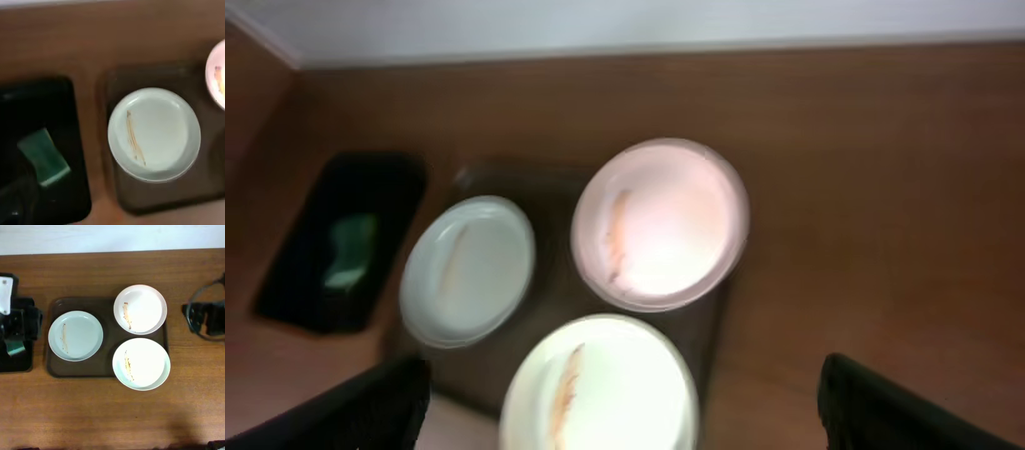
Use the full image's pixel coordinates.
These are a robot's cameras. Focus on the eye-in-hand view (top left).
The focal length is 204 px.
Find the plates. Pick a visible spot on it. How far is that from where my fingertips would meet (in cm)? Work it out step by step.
Where the fingertips would meet: pixel (135, 184), depth ≈ 9.5 cm
Plates: pixel (154, 132), depth ≈ 43.0 cm
Forward = object depth − fingertip depth = 43.0 − 9.5 = 33.5 cm
Right of the fingertips ≈ 3.8 cm
Down from the fingertips ≈ 0.8 cm
Straight-line distance = √(forward² + right² + down²) = √(33.5² + 3.8² + 0.8²) = 33.7 cm
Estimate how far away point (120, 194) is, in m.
0.391
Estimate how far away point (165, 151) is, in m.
0.421
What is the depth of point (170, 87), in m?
0.467
